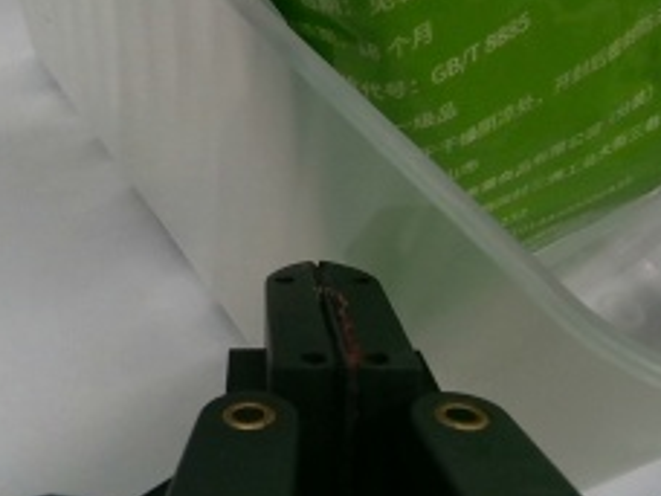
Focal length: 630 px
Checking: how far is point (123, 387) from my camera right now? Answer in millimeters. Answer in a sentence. In camera coordinates, point (123, 387) has a depth of 149 mm.
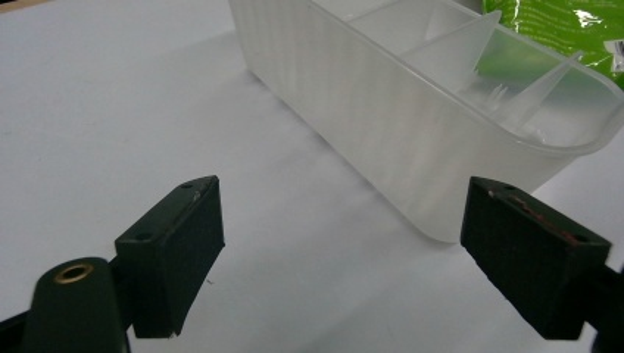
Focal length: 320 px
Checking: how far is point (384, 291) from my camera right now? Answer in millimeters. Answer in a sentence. In camera coordinates, point (384, 291) has a depth of 162 mm.
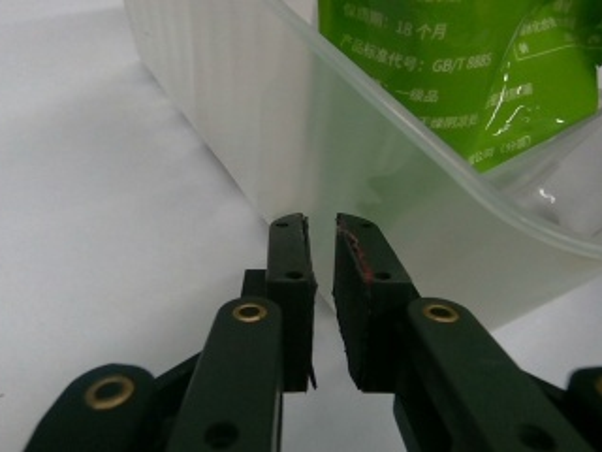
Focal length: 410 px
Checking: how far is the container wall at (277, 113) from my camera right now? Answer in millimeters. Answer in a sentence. In camera coordinates, the container wall at (277, 113) has a depth of 118 mm.
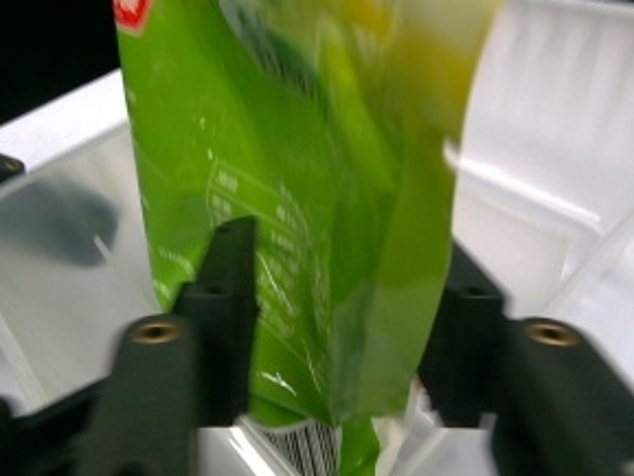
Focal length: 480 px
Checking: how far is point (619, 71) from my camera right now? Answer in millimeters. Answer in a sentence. In camera coordinates, point (619, 71) has a depth of 193 mm.
